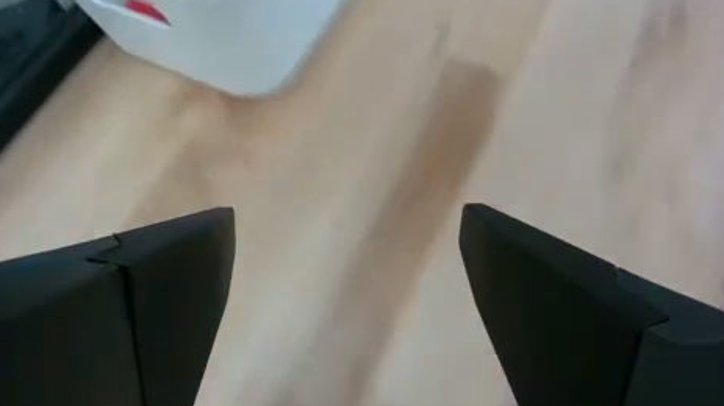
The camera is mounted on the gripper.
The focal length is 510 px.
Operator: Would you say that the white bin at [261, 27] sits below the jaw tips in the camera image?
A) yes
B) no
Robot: B
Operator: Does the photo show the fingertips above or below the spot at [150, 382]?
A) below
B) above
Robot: B
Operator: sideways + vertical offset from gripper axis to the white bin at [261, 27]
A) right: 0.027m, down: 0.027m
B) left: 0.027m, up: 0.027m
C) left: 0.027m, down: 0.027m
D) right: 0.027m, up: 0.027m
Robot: B
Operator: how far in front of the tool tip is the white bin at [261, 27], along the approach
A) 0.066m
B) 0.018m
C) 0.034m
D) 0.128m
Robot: D
